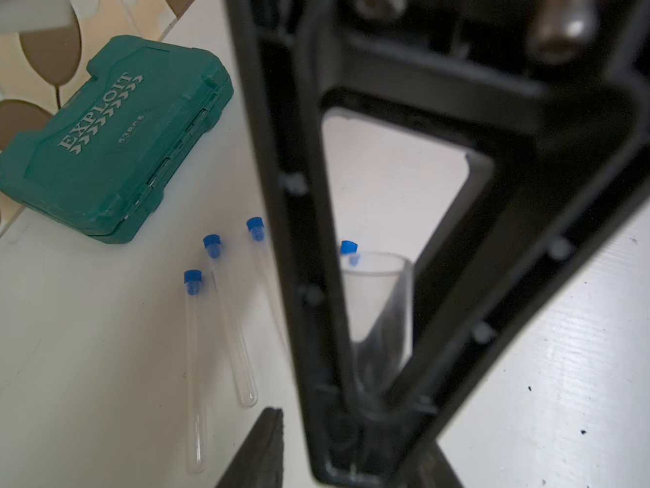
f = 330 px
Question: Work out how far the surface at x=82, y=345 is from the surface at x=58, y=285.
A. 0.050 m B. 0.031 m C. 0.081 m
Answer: C.

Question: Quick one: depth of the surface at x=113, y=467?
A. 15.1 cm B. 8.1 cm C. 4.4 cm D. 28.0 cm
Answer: D.

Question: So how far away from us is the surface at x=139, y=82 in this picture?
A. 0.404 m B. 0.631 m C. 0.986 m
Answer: A.

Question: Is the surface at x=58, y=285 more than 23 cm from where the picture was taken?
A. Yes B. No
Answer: A.

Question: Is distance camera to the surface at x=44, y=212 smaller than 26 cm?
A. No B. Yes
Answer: A.

